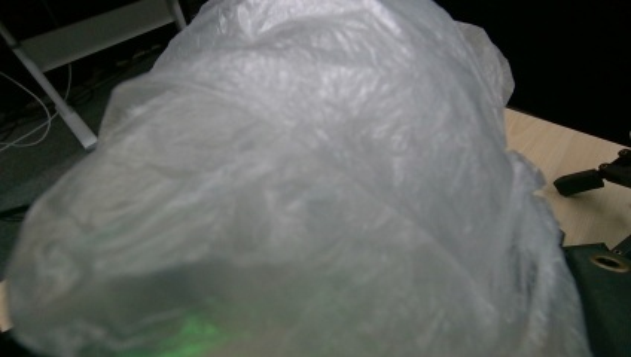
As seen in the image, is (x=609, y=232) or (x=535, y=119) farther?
(x=535, y=119)

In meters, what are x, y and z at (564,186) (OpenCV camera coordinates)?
(0.288, 0.009, 0.371)

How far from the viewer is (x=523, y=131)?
45.9 cm

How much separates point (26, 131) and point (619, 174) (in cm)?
214.9

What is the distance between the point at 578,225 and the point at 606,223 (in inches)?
1.16

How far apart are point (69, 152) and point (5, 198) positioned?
286 mm

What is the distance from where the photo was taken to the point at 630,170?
1.082 ft

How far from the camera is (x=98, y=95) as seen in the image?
1.814m

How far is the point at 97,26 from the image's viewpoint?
1.561 m

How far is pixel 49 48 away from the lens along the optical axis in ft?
4.797

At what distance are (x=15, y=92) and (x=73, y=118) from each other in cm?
39.6

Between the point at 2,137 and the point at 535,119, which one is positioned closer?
the point at 535,119

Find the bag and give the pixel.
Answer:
(298, 185)

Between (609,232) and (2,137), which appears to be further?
(2,137)

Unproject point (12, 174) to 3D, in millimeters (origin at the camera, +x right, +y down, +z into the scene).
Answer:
(-1295, -17, 1370)

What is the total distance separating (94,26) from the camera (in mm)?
1553

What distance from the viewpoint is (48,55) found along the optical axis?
1462mm

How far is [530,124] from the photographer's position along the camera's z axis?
18.48 inches
